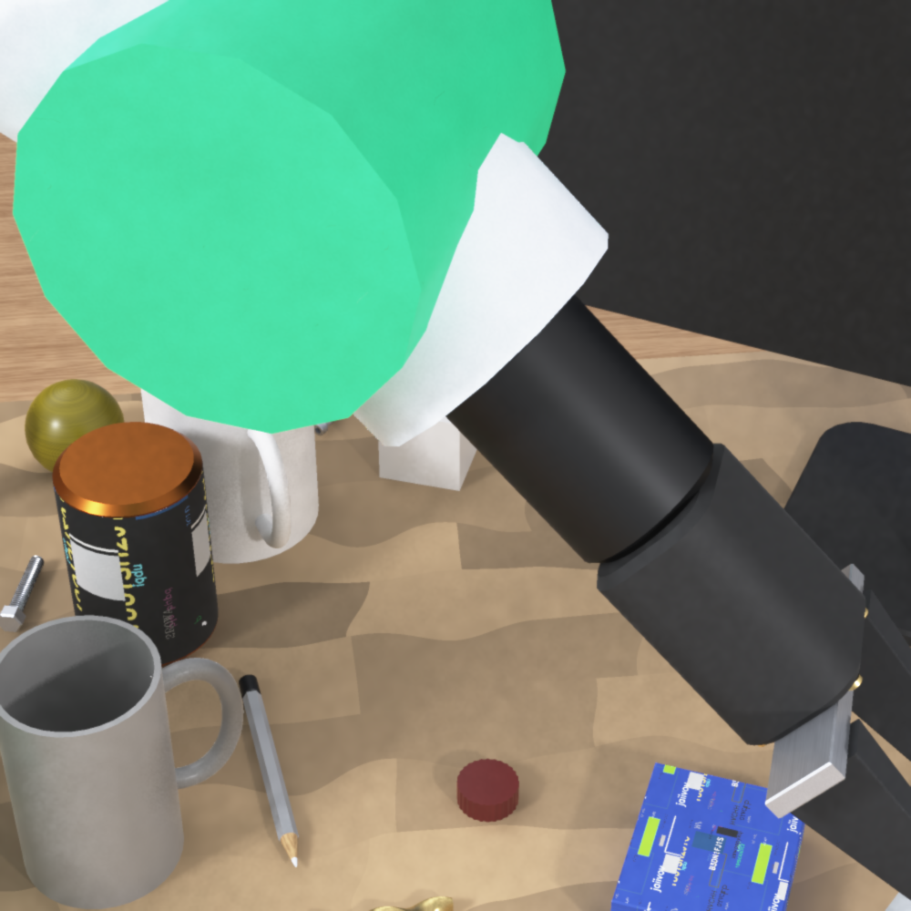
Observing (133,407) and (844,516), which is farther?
(133,407)

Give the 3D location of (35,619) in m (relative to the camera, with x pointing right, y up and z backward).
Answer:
(-0.224, -0.087, -1.031)

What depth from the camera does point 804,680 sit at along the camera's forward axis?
0.49 m

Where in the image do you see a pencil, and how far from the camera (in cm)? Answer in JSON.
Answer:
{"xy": [270, 765], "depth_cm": 93.7}

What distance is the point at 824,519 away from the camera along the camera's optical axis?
3.540ft

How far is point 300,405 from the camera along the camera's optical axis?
46.1cm

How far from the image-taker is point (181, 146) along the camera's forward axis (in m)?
0.43

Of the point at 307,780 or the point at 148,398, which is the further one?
the point at 148,398

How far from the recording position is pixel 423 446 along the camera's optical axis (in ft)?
3.62

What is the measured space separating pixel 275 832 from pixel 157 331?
499mm

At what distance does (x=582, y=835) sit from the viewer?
0.91 m

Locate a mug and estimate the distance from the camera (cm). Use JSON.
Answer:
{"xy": [107, 773], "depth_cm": 83.0}

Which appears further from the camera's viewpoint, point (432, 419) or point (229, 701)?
point (229, 701)

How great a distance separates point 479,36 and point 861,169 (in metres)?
0.53

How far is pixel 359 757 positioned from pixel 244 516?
16.3 centimetres

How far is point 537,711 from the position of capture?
978mm

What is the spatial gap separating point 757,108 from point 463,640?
1.021 feet

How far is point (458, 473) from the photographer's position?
1107 mm

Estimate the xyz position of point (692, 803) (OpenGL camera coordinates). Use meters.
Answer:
(0.109, -0.161, -0.894)
